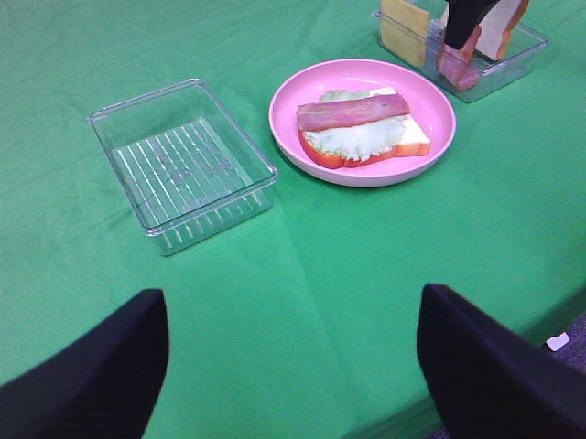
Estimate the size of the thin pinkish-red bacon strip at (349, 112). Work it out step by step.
Real size ≈ 12.6 cm
Edge pixels: (298, 119), (407, 105)
Size in the image = √((407 − 298)² + (119 − 105)²) = 110 px
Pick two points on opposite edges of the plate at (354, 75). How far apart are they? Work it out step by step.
Real size ≈ 20.8 cm
Edge pixels: (269, 123), (455, 123)
Size in the image = 455 − 269 = 186 px
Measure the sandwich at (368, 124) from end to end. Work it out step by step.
Real size ≈ 13.0 cm
Edge pixels: (299, 136), (411, 117)
Size in the image = √((411 − 299)² + (136 − 117)²) = 114 px
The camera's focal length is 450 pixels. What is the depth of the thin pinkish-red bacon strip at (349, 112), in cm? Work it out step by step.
Distance from the camera = focal length × real size ÷ size in the image = 450 × 12.6 ÷ 110 = 51.5 cm
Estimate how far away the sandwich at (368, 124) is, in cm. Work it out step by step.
Distance from the camera = focal length × real size ÷ size in the image = 450 × 13.0 ÷ 114 = 51.3 cm
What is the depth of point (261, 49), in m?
0.665
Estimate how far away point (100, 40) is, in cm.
68.7
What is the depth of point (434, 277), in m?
0.411
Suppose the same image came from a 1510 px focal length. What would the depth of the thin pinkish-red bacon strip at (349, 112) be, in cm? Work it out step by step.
Distance from the camera = focal length × real size ÷ size in the image = 1510 × 12.6 ÷ 110 = 173.0 cm
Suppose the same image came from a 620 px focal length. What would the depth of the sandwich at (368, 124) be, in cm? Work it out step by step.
Distance from the camera = focal length × real size ÷ size in the image = 620 × 13.0 ÷ 114 = 70.7 cm
